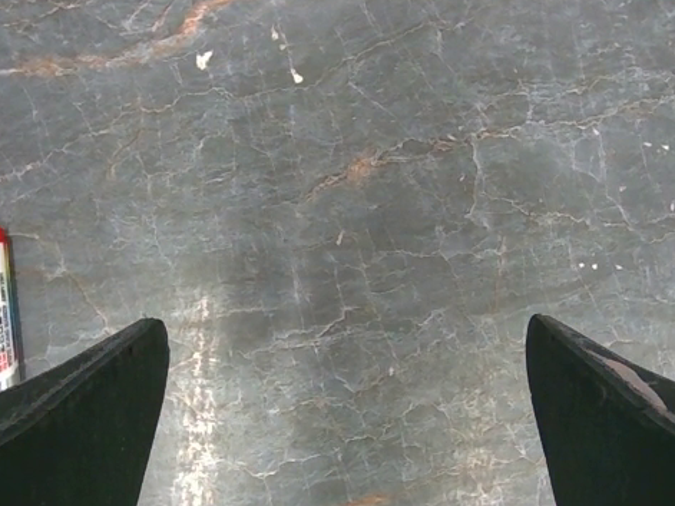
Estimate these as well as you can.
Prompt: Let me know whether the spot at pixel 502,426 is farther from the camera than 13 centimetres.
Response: yes

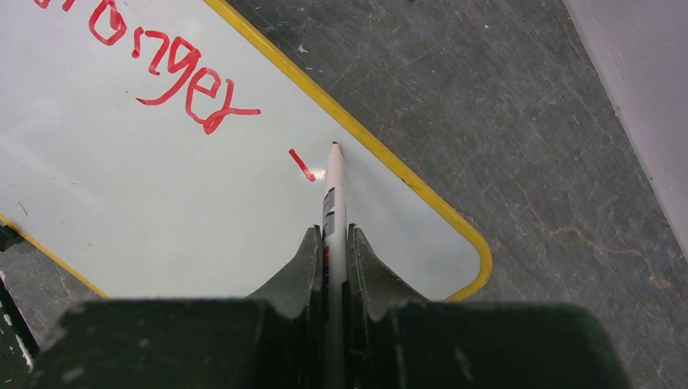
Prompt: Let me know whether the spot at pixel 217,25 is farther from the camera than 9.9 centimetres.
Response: yes

